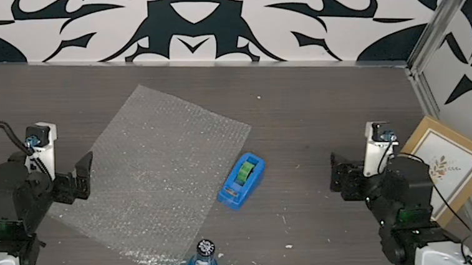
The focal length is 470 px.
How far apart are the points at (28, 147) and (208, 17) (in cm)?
61.0
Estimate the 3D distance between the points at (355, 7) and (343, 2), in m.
0.034
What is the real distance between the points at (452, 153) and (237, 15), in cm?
55.6
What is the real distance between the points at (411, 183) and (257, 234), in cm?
35.5
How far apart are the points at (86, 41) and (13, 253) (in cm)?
69.6
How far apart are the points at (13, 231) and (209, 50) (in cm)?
74.3
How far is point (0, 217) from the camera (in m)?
0.666
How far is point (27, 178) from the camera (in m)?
0.673
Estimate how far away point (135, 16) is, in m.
1.155
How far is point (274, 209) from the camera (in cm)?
97.8
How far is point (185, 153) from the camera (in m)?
1.049
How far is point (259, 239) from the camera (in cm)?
93.0
